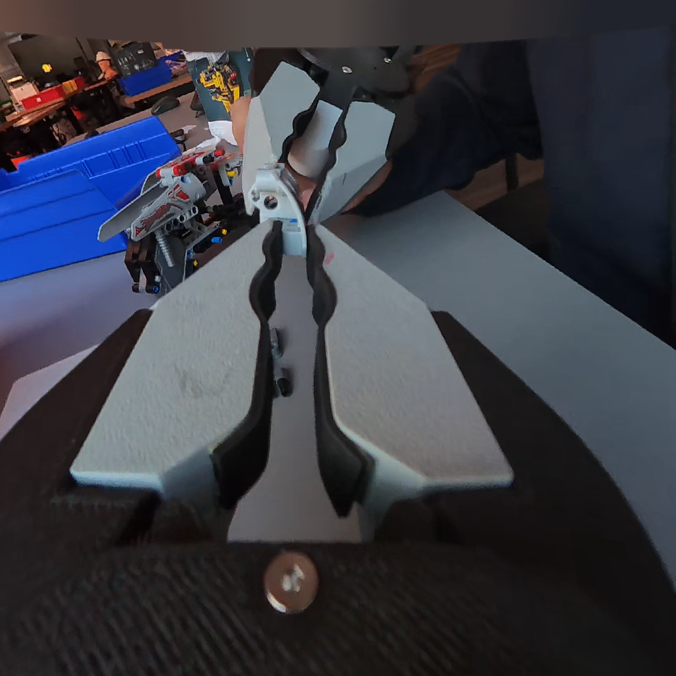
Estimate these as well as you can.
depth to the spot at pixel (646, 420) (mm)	195
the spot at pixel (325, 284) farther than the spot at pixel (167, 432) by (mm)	31
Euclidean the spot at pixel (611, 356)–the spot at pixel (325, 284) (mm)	173
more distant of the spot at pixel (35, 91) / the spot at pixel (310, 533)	spot at pixel (35, 91)
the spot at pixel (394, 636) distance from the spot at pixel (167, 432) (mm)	41
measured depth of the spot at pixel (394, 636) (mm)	52
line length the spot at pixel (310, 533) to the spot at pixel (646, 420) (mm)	139
